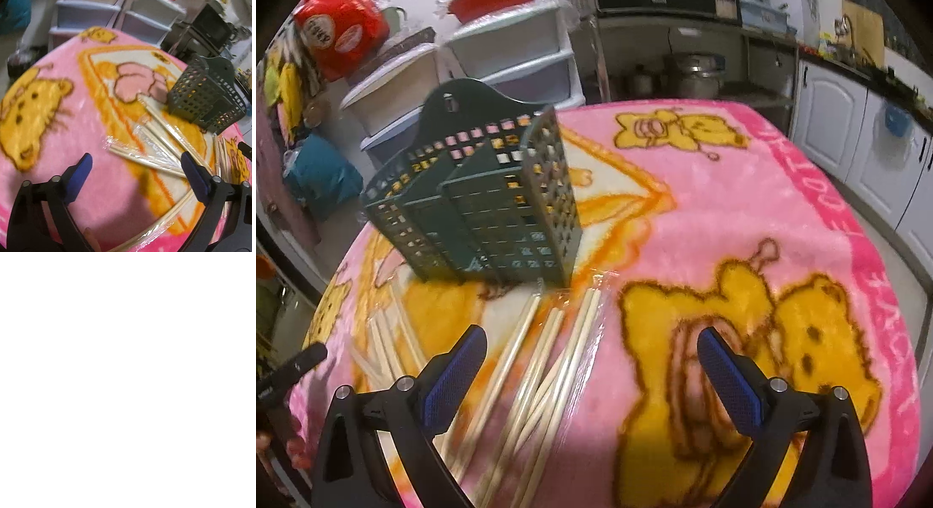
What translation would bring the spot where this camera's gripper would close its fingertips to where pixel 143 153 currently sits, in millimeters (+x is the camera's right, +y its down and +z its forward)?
(14, 5, 26)

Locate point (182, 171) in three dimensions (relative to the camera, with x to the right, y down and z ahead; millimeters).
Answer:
(86, 72, 160)

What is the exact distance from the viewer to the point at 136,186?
13.0cm

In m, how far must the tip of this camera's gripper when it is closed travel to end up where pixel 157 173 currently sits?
0.049

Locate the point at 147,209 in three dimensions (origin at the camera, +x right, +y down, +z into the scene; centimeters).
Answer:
(2.3, 10.0, 11.6)

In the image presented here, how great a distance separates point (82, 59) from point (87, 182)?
9.59 inches

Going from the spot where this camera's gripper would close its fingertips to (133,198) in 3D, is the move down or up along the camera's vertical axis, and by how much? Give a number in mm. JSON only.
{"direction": "down", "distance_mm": 52}

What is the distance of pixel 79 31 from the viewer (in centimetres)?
42.4

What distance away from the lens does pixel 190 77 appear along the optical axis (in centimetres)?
18.2

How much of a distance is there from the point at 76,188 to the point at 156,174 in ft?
0.347

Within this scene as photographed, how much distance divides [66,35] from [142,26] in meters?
0.426

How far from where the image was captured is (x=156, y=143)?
17.4 centimetres

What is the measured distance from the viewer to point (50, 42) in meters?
0.437

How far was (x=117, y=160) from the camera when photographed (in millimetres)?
141

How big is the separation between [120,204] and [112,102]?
5.80 inches

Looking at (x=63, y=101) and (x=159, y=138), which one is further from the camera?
(x=159, y=138)

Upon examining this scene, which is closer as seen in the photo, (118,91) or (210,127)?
(118,91)

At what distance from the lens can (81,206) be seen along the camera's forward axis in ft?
0.320

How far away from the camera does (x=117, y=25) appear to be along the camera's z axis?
501 mm

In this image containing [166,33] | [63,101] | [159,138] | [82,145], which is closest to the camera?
[82,145]

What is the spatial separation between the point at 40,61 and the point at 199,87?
0.321 m

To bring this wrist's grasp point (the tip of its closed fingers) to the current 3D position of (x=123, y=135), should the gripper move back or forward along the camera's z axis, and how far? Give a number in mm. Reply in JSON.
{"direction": "forward", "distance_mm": 32}

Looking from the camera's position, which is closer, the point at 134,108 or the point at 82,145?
the point at 82,145

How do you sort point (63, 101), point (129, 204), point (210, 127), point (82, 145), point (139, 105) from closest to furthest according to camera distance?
1. point (129, 204)
2. point (82, 145)
3. point (63, 101)
4. point (139, 105)
5. point (210, 127)

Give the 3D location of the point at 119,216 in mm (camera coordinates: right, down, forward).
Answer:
(-10, 99, 103)

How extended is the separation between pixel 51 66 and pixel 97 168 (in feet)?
0.692

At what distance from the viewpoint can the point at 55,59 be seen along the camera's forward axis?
19.9 cm
